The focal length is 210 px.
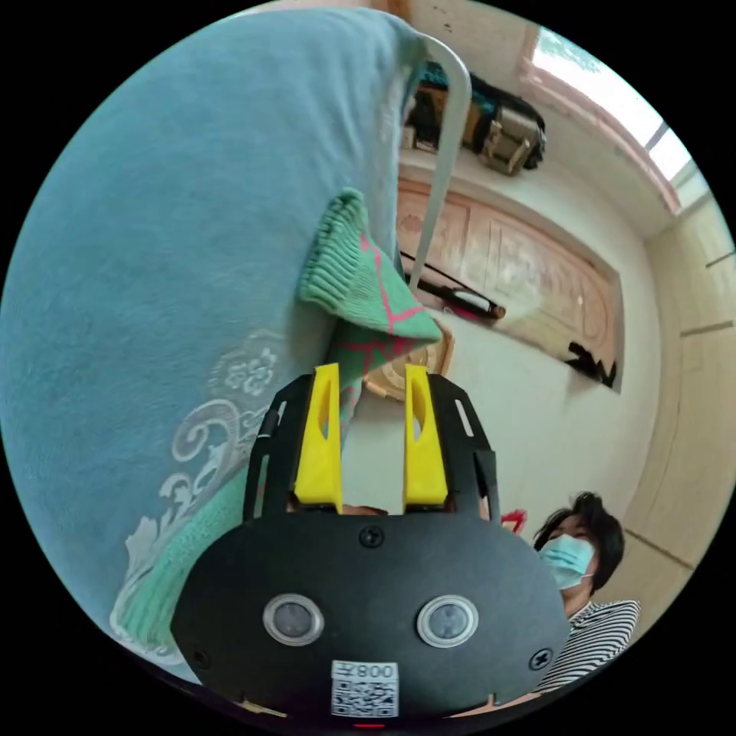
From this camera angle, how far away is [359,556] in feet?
0.138

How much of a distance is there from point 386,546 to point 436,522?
0.049 feet

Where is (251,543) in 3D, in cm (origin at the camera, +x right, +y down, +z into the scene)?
(-3.3, 4.6, 4.2)

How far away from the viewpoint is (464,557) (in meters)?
0.040

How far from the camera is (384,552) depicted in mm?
43

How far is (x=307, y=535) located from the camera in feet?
0.150

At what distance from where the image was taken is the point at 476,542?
4.3 cm

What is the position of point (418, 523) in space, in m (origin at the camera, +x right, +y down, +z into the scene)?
(0.013, 0.040, 0.049)

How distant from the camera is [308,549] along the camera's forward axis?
0.043 m

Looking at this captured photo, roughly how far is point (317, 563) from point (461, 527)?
0.039 metres

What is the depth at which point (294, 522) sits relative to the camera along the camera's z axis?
48 millimetres

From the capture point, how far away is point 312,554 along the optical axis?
4.2 cm

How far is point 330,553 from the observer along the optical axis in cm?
4.3

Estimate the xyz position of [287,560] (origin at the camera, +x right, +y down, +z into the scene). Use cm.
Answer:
(-2.1, 4.7, 4.0)
